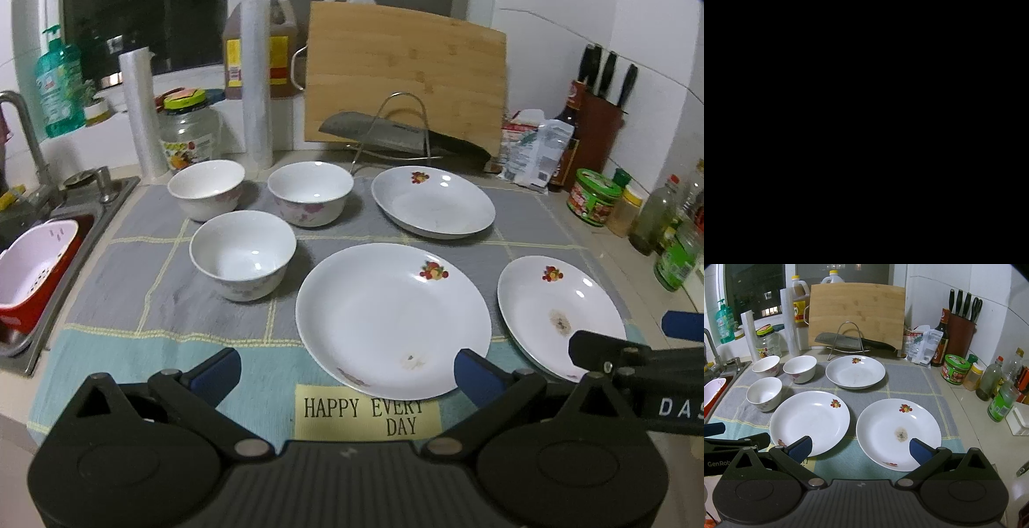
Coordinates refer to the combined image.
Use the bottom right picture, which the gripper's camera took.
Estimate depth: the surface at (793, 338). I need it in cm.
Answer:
50.9 cm
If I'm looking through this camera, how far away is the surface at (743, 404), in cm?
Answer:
35.9 cm
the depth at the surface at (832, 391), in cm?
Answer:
41.5 cm
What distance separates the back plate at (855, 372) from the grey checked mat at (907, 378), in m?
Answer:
0.171 m
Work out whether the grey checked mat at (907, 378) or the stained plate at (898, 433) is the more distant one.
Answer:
the grey checked mat
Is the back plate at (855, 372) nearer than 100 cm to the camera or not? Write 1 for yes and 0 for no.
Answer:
1
